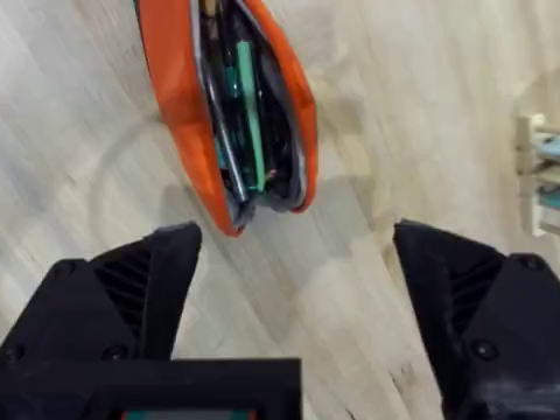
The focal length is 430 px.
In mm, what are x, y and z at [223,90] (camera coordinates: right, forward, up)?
(-41, 311, 87)

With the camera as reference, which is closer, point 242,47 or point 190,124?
point 190,124

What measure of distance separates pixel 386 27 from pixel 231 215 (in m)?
0.210

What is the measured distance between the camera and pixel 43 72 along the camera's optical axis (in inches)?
12.98

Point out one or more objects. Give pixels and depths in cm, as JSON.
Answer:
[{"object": "bag", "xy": [233, 105], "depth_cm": 31.6}]

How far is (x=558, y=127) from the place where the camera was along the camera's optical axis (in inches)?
14.75

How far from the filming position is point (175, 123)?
0.974 ft

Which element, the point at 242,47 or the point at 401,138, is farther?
the point at 401,138

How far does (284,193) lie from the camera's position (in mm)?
340

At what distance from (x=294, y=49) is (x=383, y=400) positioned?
15.05 inches

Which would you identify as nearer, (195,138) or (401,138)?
(195,138)

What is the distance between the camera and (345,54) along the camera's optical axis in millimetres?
364

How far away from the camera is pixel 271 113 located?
13.03 inches

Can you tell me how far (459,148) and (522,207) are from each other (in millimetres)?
104

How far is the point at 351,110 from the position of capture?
1.244ft

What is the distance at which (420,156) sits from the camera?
0.404m

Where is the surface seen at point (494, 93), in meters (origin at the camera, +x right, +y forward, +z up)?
(0.204, 0.399, 0.111)

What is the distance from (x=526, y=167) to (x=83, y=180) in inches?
16.26
